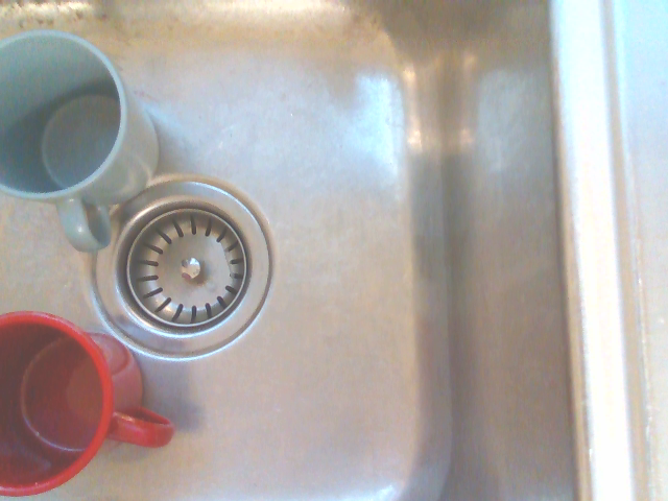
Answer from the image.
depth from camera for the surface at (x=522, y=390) 262 millimeters
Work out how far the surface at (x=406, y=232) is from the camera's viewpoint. 405 millimeters
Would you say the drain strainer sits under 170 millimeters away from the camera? no
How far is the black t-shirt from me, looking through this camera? can't see any black t-shirt
